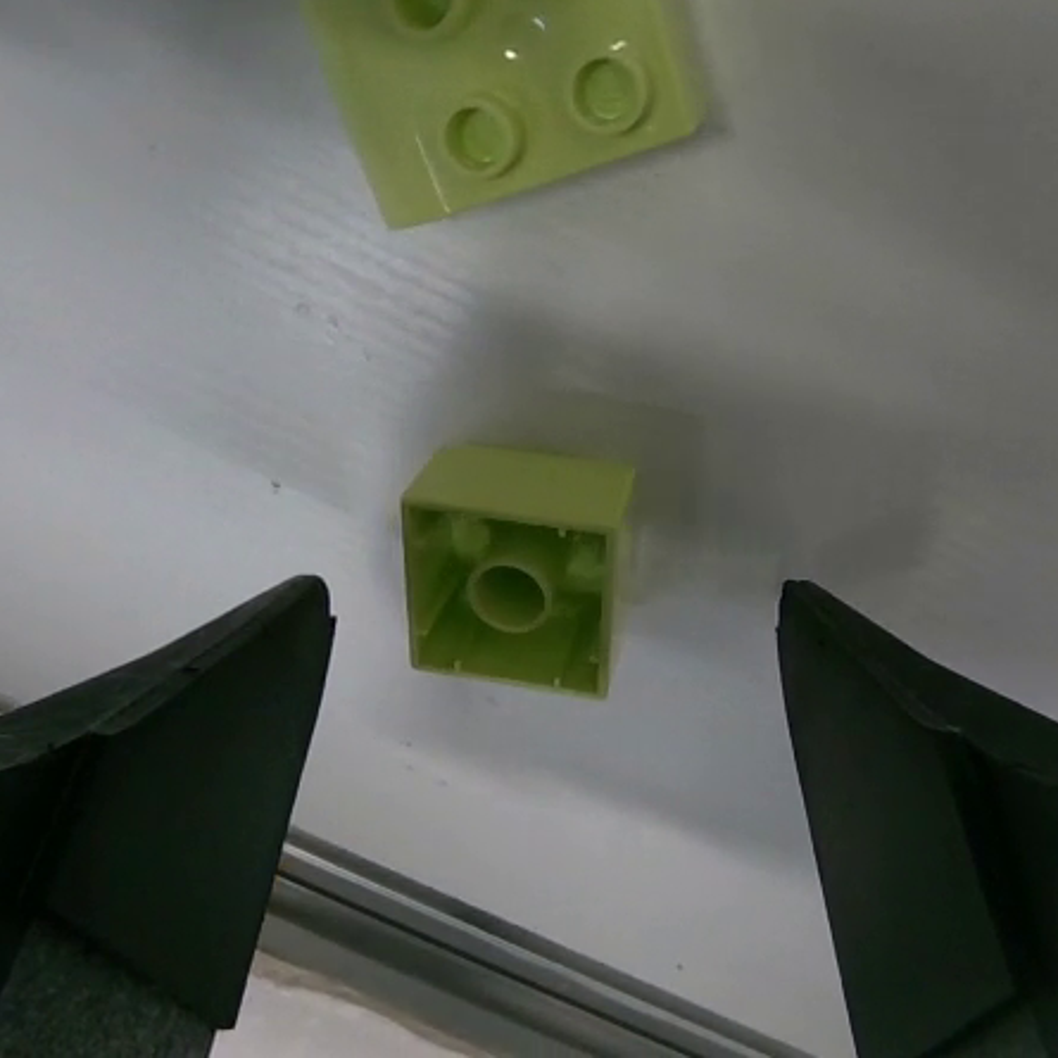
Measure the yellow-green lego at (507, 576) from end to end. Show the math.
Real size ≈ 3.5 cm
Endpoints: (494, 678), (524, 452)
Apparent size = √((524 − 494)² + (678 − 452)²) = 228 px
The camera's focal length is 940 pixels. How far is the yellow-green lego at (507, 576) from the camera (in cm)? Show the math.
Distance from the camera = focal length × real size / apparent size = 940 × 3.5 / 228 = 14.4 cm
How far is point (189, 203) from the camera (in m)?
0.143
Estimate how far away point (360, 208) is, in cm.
13.8
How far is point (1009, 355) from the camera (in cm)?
12.9
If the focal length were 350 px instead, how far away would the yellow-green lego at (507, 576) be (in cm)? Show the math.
Distance from the camera = focal length × real size / apparent size = 350 × 3.5 / 228 = 5.4 cm
